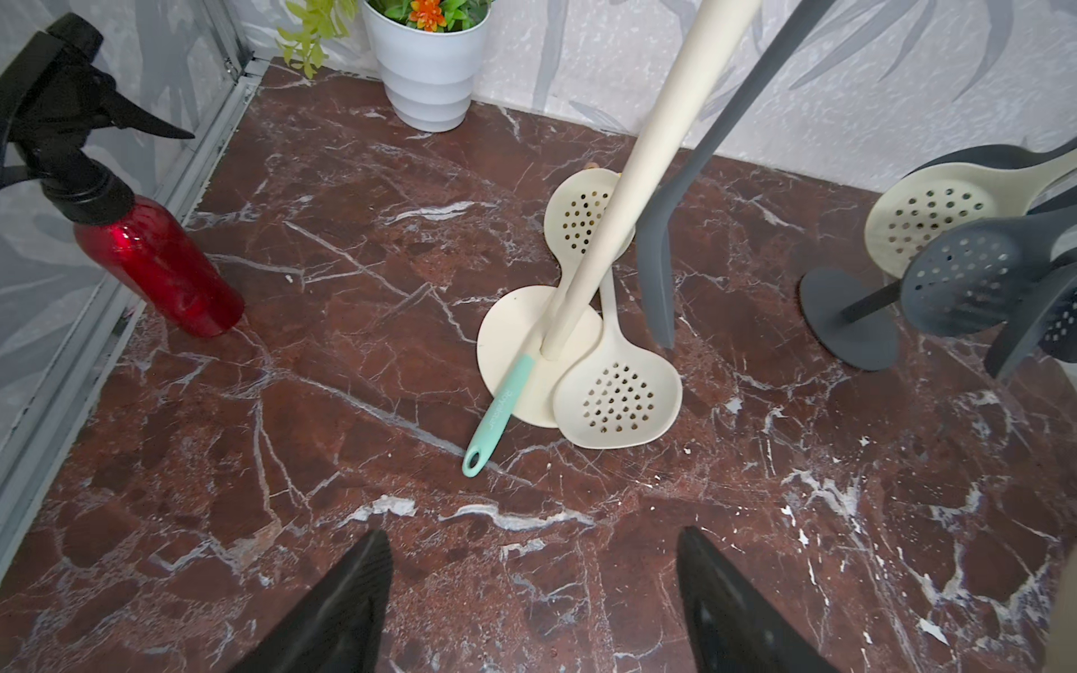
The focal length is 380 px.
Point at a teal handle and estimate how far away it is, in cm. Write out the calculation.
Location: (491, 426)
Edge pixels: (466, 475), (528, 356)
Size in the image = √((528 − 466)² + (475 − 356)²) = 134 px
Actual size ≈ 10.9 cm
Distance from the camera = focal length × actual size / size in the image = 380 × 10.9 / 134 = 30.9 cm
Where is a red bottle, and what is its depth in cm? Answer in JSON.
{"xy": [143, 246], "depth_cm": 23.3}
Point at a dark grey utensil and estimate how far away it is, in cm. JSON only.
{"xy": [652, 225], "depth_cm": 21.2}
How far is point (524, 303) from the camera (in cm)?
38.4
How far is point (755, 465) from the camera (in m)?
0.371
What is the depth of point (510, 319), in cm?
37.3
